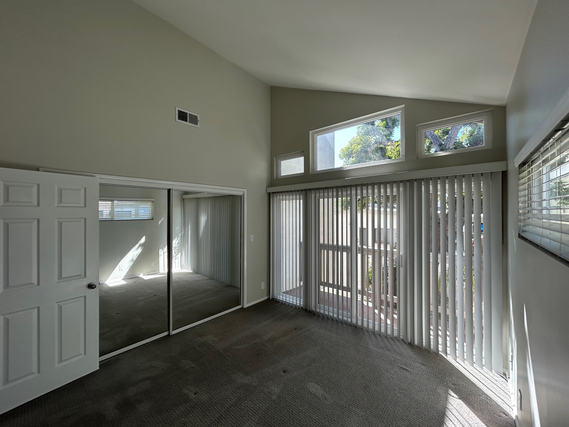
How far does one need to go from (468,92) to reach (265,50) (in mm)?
2421

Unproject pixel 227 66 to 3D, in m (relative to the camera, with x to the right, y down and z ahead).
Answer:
(-0.94, -2.43, 3.96)

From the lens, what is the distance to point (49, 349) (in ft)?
7.22

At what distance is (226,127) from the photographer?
3.94 m

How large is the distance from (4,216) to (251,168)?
301 centimetres

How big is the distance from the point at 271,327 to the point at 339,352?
103cm

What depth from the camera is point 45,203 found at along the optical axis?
7.16 feet

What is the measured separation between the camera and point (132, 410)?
2006 millimetres

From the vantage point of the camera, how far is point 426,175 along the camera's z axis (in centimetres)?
275

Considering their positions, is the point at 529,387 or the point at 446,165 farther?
the point at 446,165

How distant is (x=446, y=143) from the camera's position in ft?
9.34

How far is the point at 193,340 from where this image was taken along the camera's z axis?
121 inches

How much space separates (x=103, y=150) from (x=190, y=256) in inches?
64.9

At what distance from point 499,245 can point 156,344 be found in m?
4.00

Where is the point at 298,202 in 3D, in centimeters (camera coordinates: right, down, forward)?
(25, -19, 415)

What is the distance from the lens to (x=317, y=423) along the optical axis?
1880 mm

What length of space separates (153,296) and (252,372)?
161 cm

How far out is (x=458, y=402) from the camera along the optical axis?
2.06 metres

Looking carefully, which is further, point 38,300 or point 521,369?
point 38,300

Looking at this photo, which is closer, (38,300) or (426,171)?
(38,300)

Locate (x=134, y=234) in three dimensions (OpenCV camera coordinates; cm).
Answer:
(-183, 26, 294)

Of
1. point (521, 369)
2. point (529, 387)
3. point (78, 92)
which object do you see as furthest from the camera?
point (78, 92)

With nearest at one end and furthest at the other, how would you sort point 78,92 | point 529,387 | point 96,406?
point 529,387
point 96,406
point 78,92
